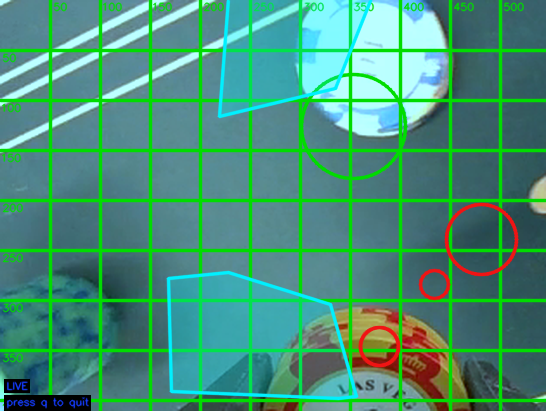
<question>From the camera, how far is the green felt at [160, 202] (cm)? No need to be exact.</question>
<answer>24 cm</answer>
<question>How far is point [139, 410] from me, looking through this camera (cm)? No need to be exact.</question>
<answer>26 cm</answer>
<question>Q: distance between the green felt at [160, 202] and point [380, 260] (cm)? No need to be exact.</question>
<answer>8 cm</answer>
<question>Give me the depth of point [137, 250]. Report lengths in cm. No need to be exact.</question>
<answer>25 cm</answer>
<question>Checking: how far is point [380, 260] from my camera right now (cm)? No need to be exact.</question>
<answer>23 cm</answer>
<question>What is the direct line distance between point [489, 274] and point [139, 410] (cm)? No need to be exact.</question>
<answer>14 cm</answer>
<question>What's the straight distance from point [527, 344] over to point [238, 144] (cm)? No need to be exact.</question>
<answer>12 cm</answer>
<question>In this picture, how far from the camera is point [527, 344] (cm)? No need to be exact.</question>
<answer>22 cm</answer>
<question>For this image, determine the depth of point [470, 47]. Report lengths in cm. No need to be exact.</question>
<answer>21 cm</answer>
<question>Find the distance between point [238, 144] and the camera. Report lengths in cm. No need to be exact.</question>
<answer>23 cm</answer>
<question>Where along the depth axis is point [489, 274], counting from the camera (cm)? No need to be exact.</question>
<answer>22 cm</answer>
